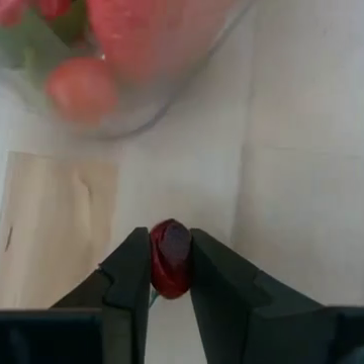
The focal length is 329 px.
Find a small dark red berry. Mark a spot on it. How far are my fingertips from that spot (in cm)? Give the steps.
Where the fingertips would meet: at (167, 243), depth ≈ 11.0 cm
Small dark red berry: at (169, 259), depth ≈ 9.8 cm
Ahead = object depth - fingertip depth = 9.8 - 11.0 = -1.2 cm
Right of the fingertips ≈ 0.0 cm
Down from the fingertips ≈ 0.3 cm
Total distance = √(ahead² + right² + down²) = √((-1.2)² + 0.0² + 0.3²) = 1.2 cm
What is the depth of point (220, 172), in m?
0.121
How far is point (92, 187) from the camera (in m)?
0.124
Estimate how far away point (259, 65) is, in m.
0.124
